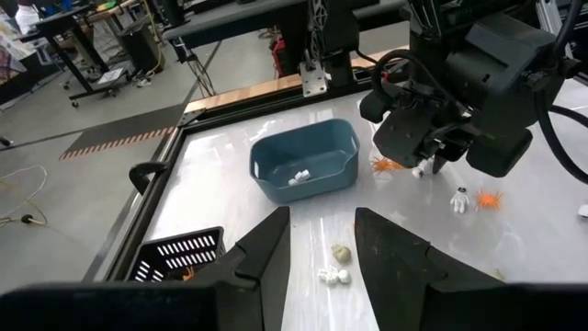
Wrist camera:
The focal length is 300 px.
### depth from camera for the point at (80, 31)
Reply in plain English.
Its depth is about 361.3 cm.

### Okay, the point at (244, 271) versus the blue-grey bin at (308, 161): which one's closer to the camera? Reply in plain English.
The point at (244, 271).

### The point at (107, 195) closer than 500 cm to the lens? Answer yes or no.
yes

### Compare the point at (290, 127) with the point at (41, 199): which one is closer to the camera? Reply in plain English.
the point at (290, 127)

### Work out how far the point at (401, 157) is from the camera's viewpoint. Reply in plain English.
It's roughly 29.8 cm from the lens.

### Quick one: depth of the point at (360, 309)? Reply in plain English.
About 29.4 cm from the camera.

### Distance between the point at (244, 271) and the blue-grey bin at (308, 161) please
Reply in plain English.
Just about 42.5 cm.

